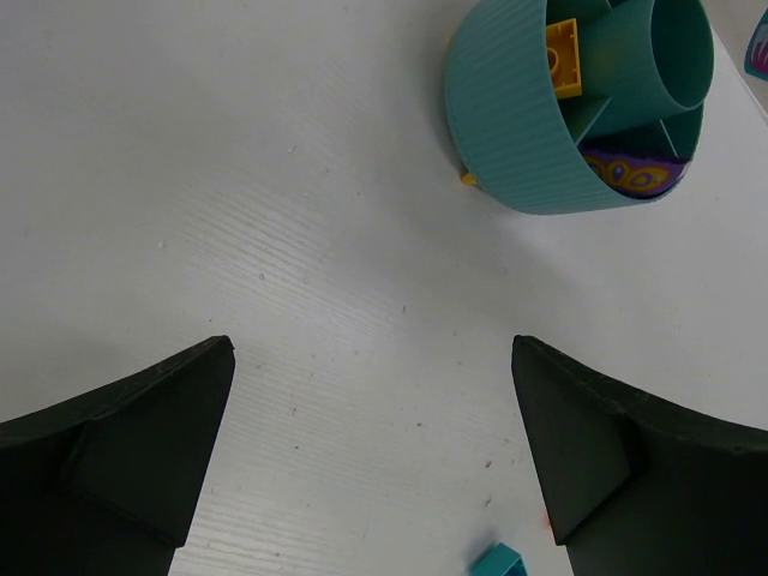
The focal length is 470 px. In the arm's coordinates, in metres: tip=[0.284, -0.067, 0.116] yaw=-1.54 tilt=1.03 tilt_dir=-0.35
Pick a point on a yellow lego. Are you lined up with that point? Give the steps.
Yellow lego: pixel (564, 33)
Where the gripper would land if lowered vertically: (262, 331)
Offset right in the image ~ 0.119 m
Offset up in the image ~ 0.146 m
Image right, in the arm's axes = (cos(yaw), sin(yaw)) = (cos(-1.54), sin(-1.54)) = (0.031, -1.000)
Image up, in the arm's axes = (-sin(yaw), cos(yaw)) = (1.000, 0.031)
Move = offset right * image right + offset up * image up = 0.119 * (0.031, -1.000) + 0.146 * (1.000, 0.031) = (0.150, -0.114) m
Target = tip + move = (0.284, -0.067) + (0.150, -0.114) = (0.434, -0.181) m
Distance to move = sqrt(0.150**2 + (-0.114)**2) = 0.188 m
Lined up (within 0.02 m)? 0.188 >= 0.02, so no
